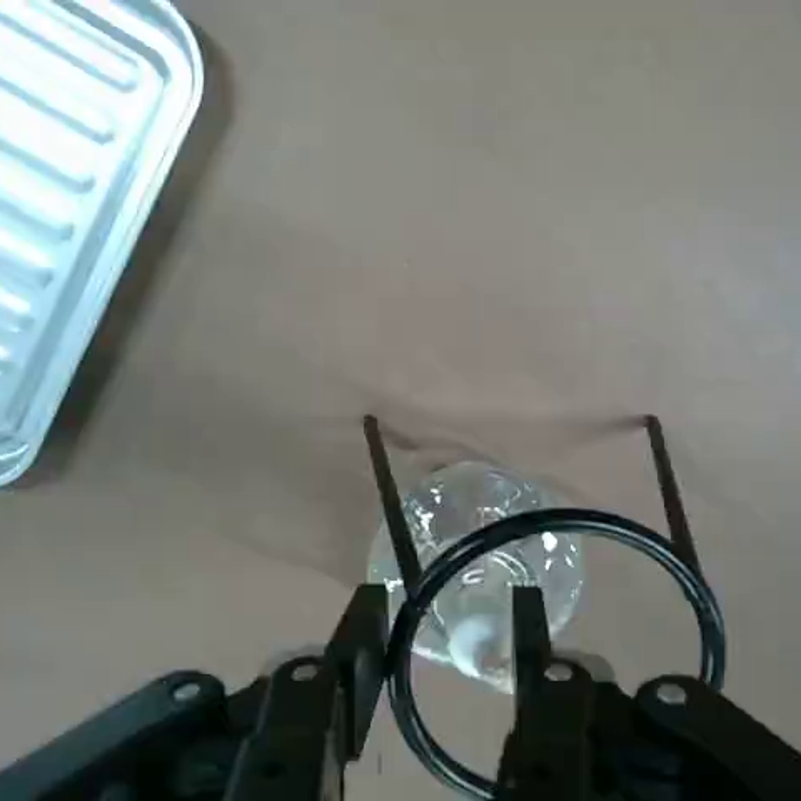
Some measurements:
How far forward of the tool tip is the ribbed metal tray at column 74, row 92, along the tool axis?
9.2 centimetres
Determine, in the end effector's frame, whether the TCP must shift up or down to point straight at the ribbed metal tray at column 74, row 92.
up
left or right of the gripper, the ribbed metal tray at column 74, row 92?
left
